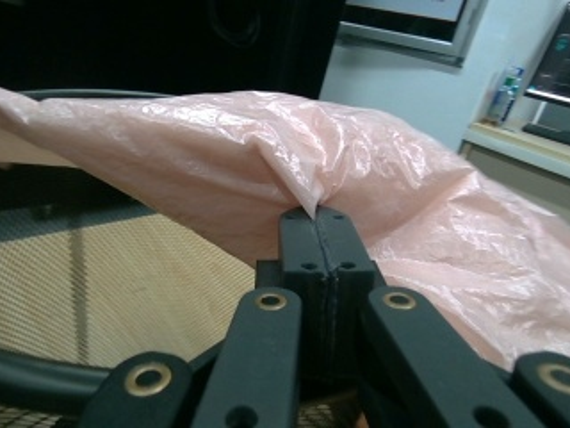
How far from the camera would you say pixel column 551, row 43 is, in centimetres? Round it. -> 158 centimetres
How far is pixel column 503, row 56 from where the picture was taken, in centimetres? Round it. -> 136 centimetres
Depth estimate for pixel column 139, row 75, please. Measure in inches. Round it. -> 55 inches
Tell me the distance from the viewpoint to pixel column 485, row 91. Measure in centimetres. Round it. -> 139 centimetres
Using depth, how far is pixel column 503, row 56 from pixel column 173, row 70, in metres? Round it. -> 1.19 metres
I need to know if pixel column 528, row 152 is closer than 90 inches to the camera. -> Yes
